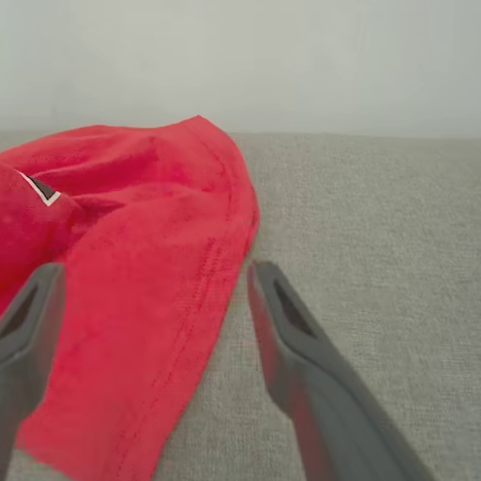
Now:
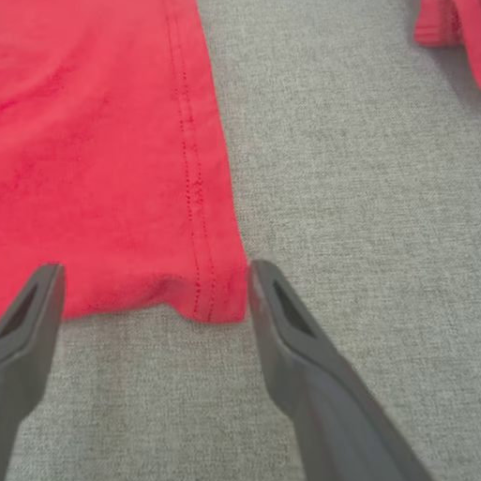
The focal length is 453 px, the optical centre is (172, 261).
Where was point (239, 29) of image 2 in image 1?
[367, 341]
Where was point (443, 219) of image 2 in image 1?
out of view
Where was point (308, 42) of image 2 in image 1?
[448, 377]
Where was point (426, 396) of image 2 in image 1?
out of view
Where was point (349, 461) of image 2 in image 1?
on the gripper
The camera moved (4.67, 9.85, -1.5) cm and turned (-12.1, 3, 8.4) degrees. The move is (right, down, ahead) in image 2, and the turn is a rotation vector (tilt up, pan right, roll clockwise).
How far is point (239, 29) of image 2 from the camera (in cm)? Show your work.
Match in image 1: (367, 341)
Lens distortion: small
Corrected for the turn = (367, 341) rotated by (12.1, -3, -8.4) degrees = (340, 217)
Disparity in y = 217 − 29 = 188 px
Pixels from centre = 217 − 261 = -44 px
Depth = (focal length × move down − pixels from centre × move ahead) / disparity = (453 × 9.85 − (-44) × (-1.5)) / 188 = (4462.05 − 66) / 188 = 4396.05 / 188 = 23.4 cm
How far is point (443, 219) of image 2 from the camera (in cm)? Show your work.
Match in image 1: out of view, so can't triangulate
Depth ≈ 17.0 cm
